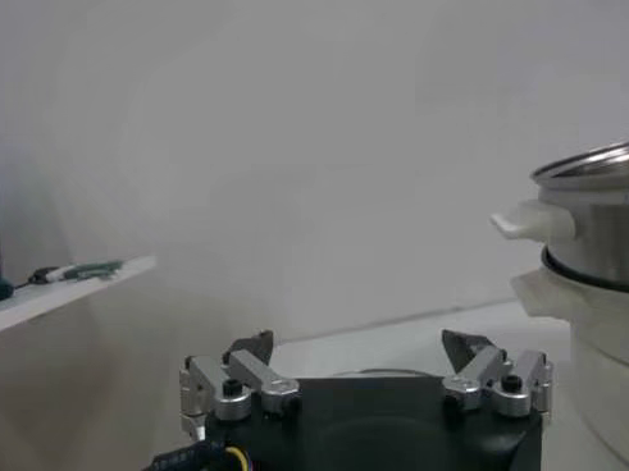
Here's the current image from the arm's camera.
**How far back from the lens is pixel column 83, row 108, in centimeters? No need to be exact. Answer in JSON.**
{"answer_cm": 76}

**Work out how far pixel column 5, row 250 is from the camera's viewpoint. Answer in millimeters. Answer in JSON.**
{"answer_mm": 832}

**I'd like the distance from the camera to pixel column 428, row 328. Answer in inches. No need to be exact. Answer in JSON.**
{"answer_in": 25}

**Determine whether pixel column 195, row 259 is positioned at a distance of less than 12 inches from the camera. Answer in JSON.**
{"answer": false}

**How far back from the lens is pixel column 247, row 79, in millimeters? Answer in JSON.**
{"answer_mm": 691}

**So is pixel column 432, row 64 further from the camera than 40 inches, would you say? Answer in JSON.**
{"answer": false}

